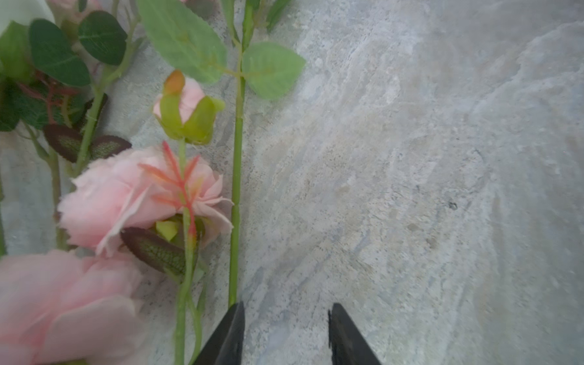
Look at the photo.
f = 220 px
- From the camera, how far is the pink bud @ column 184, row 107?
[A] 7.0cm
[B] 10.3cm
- B
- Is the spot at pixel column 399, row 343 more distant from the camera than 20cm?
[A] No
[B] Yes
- A
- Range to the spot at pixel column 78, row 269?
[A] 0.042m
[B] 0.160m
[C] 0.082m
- C
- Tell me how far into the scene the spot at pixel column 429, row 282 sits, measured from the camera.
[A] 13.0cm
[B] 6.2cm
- A
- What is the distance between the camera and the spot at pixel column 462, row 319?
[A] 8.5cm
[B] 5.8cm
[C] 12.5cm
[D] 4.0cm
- C
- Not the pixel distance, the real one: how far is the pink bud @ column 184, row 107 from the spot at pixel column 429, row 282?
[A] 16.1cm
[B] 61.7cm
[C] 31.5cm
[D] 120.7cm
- A
